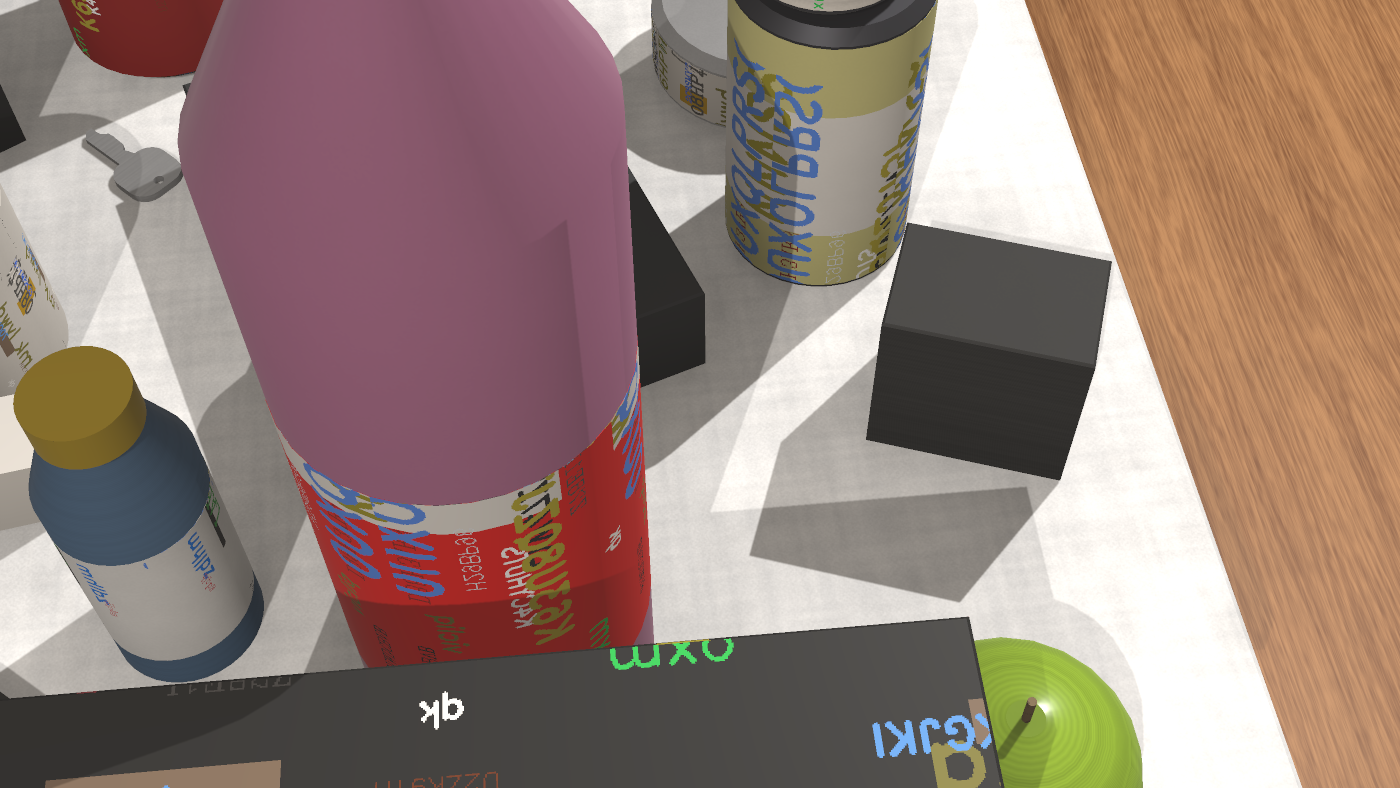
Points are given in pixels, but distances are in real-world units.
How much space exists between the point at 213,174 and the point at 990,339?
0.268 metres

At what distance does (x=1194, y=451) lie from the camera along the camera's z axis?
145.4 centimetres

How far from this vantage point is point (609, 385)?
0.378 m

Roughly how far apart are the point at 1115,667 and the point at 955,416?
0.092 m

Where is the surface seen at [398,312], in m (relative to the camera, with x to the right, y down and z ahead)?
(-0.057, -0.015, 0.320)

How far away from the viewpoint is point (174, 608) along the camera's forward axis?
487mm

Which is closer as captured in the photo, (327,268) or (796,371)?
(327,268)

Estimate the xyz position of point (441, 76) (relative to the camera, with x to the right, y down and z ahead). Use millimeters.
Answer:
(-45, -56, 299)

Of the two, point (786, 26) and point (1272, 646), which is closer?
point (786, 26)

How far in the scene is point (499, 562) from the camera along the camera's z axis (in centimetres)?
40.0

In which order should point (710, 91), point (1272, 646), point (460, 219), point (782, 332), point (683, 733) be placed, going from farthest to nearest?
point (1272, 646) > point (710, 91) > point (782, 332) > point (683, 733) > point (460, 219)

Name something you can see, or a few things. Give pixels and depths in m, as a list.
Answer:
- box (987, 350): 0.516 m

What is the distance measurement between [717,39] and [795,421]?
154 mm

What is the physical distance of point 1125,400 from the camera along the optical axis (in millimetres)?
581

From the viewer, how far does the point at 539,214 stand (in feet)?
1.042

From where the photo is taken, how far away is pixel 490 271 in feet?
1.042

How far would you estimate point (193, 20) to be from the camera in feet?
2.126

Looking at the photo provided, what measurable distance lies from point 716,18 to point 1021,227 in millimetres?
138
